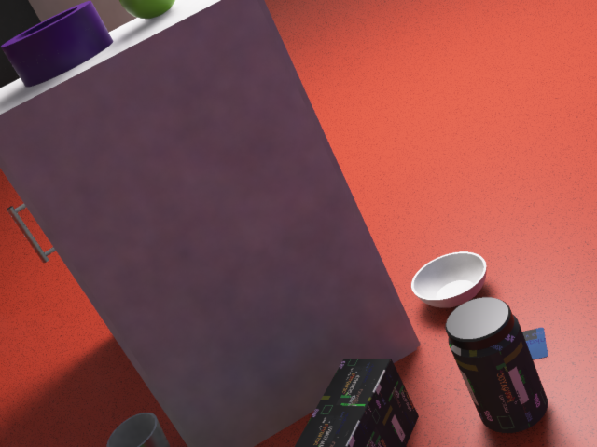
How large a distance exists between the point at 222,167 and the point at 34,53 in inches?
8.91

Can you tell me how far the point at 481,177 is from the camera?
1.303 meters

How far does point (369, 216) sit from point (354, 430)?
627 millimetres

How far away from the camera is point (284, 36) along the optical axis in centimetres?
286.7

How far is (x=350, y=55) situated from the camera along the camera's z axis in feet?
7.481

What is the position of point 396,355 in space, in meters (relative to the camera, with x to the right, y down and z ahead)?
(0.126, 0.169, 0.980)

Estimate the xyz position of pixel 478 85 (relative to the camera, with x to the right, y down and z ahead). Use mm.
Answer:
(389, -300, 1660)

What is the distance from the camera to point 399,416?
846 mm

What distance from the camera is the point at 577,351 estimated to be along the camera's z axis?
86.4 centimetres

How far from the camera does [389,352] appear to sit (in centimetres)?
97.5

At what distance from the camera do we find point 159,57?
30.49 inches

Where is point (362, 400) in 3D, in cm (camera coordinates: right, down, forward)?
(6.7, 18.7, 80.4)

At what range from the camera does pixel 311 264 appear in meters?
0.902

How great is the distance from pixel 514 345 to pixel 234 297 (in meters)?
0.317

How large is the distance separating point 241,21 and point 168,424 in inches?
23.00

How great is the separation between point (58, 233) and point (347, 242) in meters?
0.327

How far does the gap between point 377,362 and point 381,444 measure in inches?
3.48

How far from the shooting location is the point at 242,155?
0.833 m
